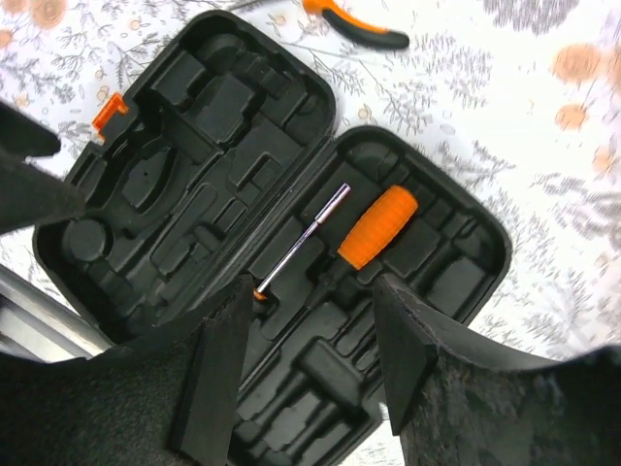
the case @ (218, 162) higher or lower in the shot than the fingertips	higher
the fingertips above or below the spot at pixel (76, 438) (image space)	above
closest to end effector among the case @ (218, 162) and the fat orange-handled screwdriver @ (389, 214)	the fat orange-handled screwdriver
